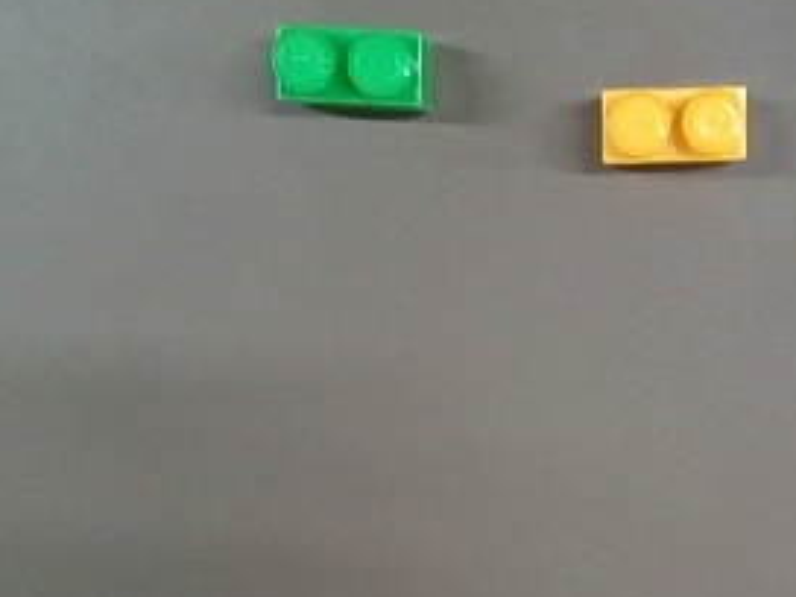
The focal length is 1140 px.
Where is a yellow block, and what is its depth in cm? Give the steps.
Location: (654, 127)
Edge pixels: (604, 128), (745, 123)
Apparent size = √((745 − 604)² + (128 − 123)²) = 141 px
Actual size ≈ 5.9 cm
Depth = focal length × actual size ÷ apparent size = 1140 × 5.9 ÷ 141 = 47.7 cm
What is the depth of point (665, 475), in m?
0.559
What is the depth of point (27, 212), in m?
0.533
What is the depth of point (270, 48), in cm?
51.5
